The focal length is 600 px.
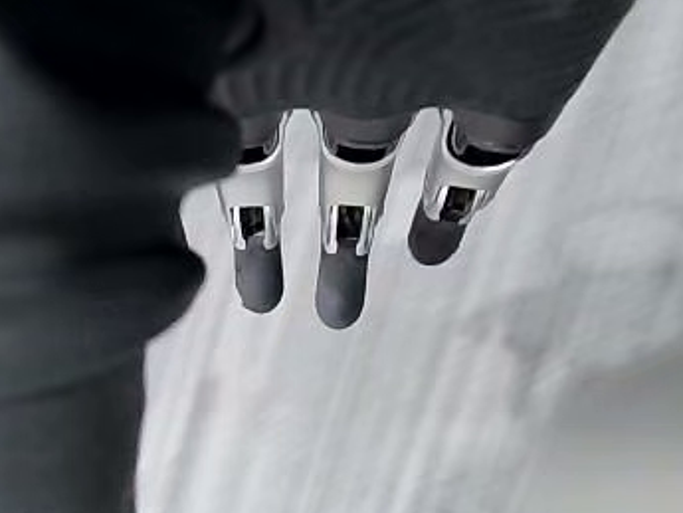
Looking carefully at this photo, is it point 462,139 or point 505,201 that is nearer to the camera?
point 462,139

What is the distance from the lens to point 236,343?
659mm

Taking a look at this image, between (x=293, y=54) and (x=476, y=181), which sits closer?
(x=293, y=54)

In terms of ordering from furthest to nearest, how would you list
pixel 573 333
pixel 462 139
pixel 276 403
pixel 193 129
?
pixel 276 403
pixel 573 333
pixel 462 139
pixel 193 129

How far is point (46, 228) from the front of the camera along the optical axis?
0.046 meters

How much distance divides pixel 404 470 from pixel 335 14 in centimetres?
57.2

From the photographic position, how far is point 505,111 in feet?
0.364

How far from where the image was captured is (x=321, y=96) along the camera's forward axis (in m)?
0.093

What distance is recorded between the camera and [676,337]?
0.524 meters

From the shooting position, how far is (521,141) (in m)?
0.135

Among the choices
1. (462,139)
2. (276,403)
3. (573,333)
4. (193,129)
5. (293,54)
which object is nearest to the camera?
(193,129)

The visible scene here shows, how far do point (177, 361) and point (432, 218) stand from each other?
1.893 feet

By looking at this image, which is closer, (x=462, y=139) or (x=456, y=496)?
(x=462, y=139)

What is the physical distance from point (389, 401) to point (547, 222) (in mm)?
227

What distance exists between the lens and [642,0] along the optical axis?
579 millimetres

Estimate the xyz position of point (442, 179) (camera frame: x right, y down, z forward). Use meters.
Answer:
(0.024, -0.018, 0.153)

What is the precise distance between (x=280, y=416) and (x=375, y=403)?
11.0cm

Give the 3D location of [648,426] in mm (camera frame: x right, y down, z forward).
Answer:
(260, 146, 516)

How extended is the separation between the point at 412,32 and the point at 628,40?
572 mm

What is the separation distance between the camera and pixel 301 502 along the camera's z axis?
618mm

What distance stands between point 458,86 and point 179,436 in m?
0.658

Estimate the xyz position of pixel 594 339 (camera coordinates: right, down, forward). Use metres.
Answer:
(0.224, 0.076, 0.546)

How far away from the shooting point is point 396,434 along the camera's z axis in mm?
594
